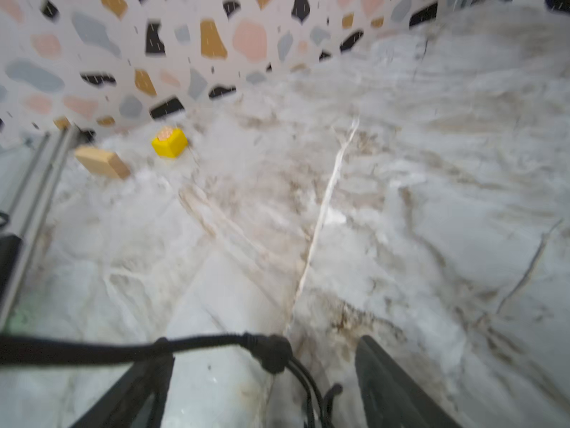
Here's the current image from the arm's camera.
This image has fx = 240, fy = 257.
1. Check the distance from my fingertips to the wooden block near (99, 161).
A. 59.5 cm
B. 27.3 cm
B. 27.3 cm
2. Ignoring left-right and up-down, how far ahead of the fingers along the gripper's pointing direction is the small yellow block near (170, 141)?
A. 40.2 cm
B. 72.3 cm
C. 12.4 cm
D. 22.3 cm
D. 22.3 cm
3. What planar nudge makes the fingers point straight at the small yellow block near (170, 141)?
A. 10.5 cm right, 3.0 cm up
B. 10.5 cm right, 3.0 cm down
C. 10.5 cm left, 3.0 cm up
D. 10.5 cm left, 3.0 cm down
C. 10.5 cm left, 3.0 cm up
